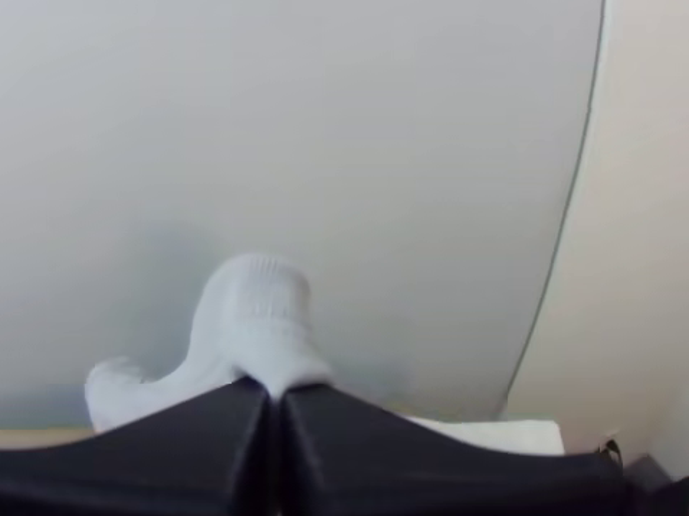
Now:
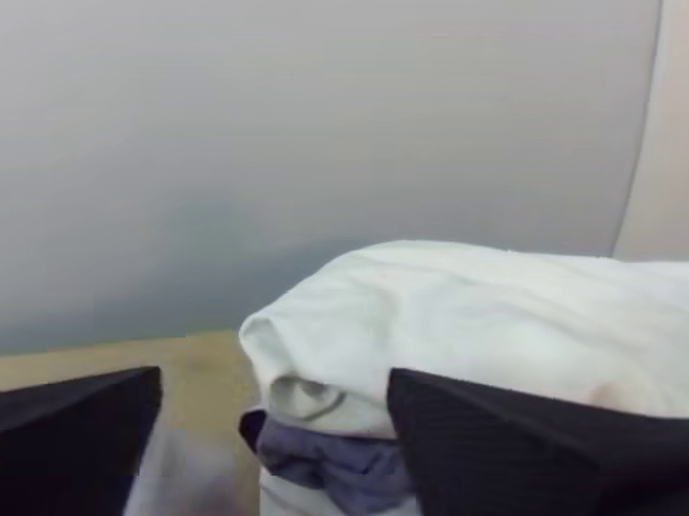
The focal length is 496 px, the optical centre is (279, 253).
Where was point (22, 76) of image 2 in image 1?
[29, 232]
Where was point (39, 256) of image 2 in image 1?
[34, 361]
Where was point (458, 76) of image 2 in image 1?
[371, 243]
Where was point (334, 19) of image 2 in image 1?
[271, 204]
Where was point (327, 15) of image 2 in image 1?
[265, 201]
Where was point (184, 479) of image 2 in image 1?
out of view
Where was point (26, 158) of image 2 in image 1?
[29, 291]
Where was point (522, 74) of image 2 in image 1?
[430, 237]
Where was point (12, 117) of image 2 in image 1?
[20, 260]
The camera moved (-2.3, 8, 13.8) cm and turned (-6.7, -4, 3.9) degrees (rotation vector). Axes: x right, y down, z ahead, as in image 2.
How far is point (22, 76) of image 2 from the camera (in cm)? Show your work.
In image 1: (29, 232)
Lens distortion: too large to triangulate
Depth by eye ≈ 33.4 cm
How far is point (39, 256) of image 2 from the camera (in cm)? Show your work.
In image 1: (34, 361)
Lens distortion: too large to triangulate
Depth by eye ≈ 41.7 cm
